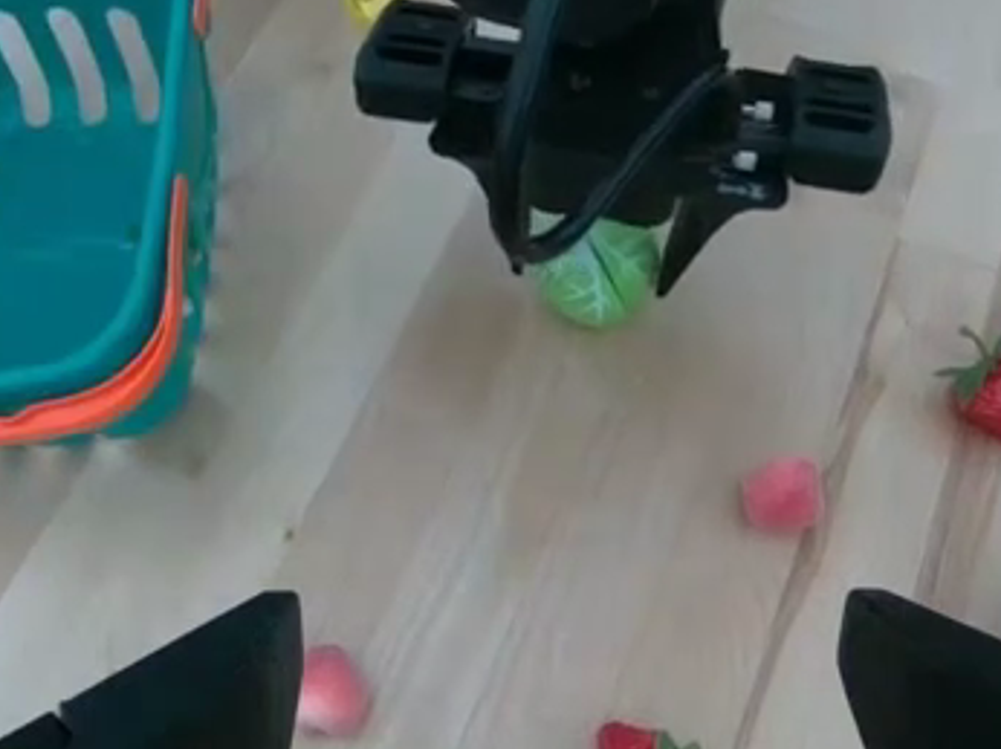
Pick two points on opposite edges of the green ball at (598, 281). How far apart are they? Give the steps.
True span ≈ 4.9 cm
Opposite edges: (557, 311), (655, 241)
Span in the image = sqrt((655 - 557)^2 + (311 - 241)^2) = 120 px
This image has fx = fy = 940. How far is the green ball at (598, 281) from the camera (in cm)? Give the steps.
Distance = focal length * true span / span in the image = 940 * 4.9 / 120 = 38.4 cm
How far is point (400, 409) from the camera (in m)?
0.395
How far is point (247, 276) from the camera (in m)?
0.419
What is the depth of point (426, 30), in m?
0.317
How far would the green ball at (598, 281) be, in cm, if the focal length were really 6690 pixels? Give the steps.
Distance = focal length * true span / span in the image = 6690 * 4.9 / 120 = 273.2 cm
